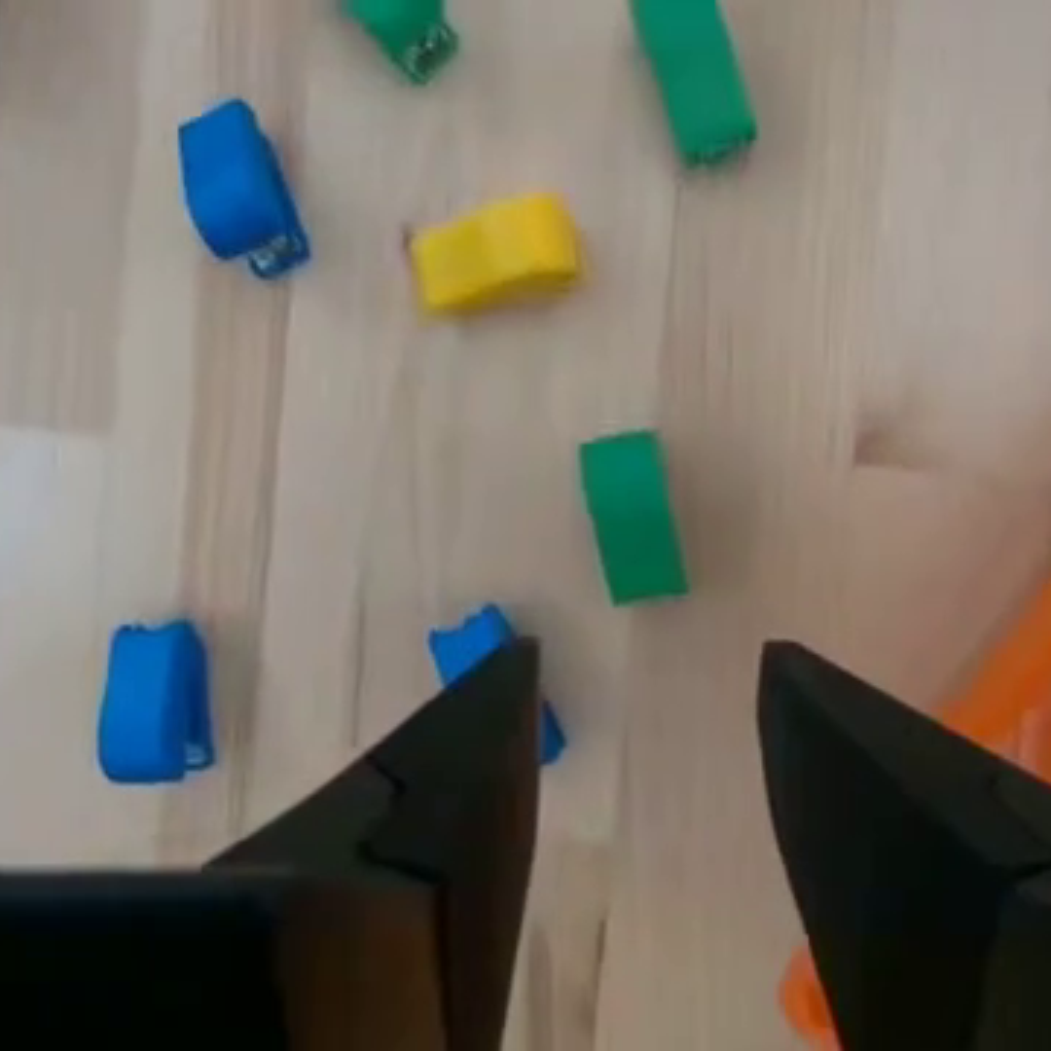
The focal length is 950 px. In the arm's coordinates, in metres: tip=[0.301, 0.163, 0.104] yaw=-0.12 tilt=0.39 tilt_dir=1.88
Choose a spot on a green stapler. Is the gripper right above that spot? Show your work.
Green stapler: at (634, 518)
Where the gripper would land: (698, 603)
Gap right in the image ≈ -0.012 m
Gap up in the image ≈ 0.020 m
Image right, in the arm's axes = (cos(yaw), sin(yaw)) = (cos(-0.12), sin(-0.12)) = (0.993, -0.120)
Image up, in the arm's axes = (-sin(yaw), cos(yaw)) = (0.120, 0.993)
Move = gap right · image right + gap up · image up = -0.012 · (0.993, -0.120) + 0.020 · (0.120, 0.993) = (-0.010, 0.021) m
Goal = tip + move = (0.301, 0.163) + (-0.010, 0.021) = (0.291, 0.184) m
Distance to move = √((-0.010)² + 0.021²) = 0.023 m
Lined up (within 0.02 m)? 0.023 ≥ 0.02, so no
